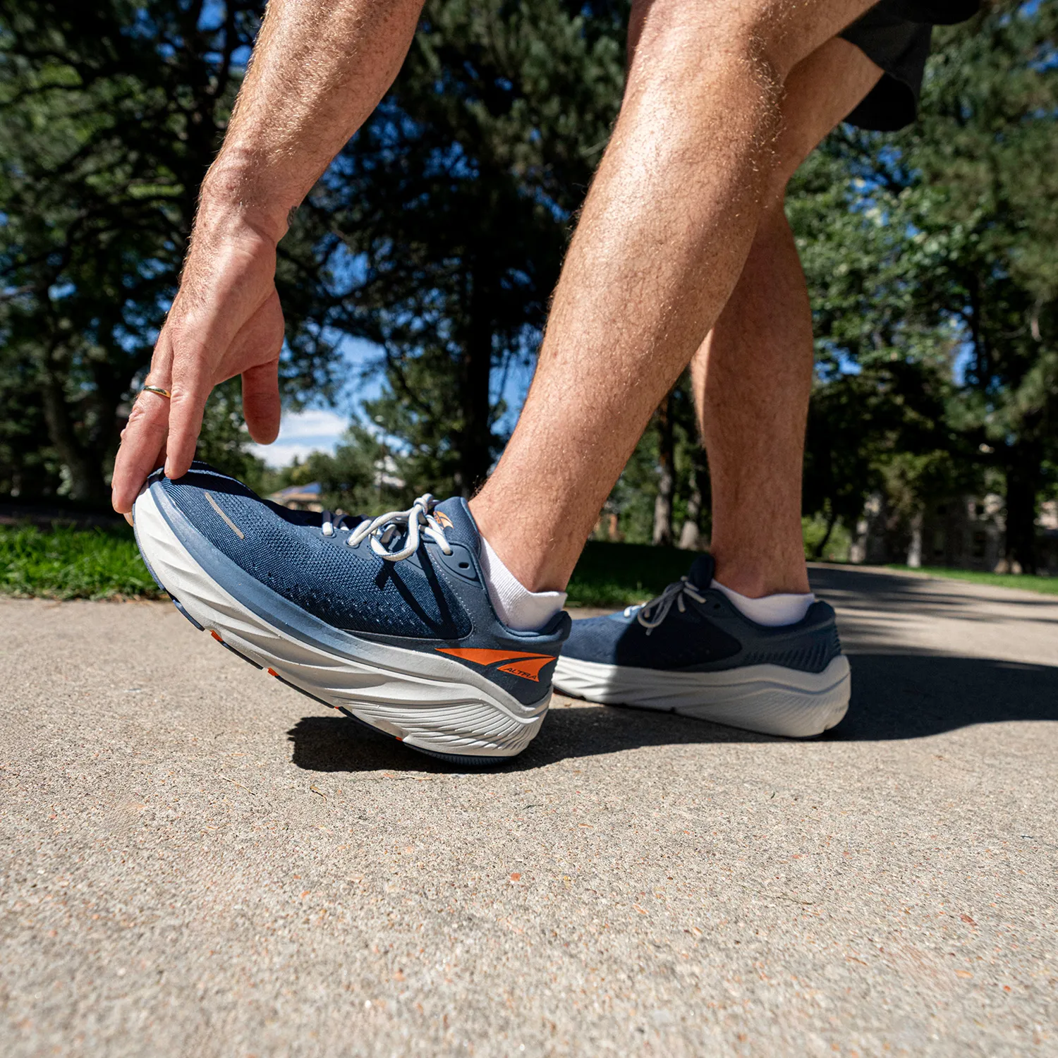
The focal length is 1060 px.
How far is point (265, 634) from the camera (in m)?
0.670
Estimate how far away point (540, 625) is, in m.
0.739
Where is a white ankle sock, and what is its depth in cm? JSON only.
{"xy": [769, 606], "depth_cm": 89.9}
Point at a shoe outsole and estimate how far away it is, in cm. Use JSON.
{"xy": [348, 713], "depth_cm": 69.9}
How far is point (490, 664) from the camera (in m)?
0.714
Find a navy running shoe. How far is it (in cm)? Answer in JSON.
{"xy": [355, 611], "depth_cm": 69.1}
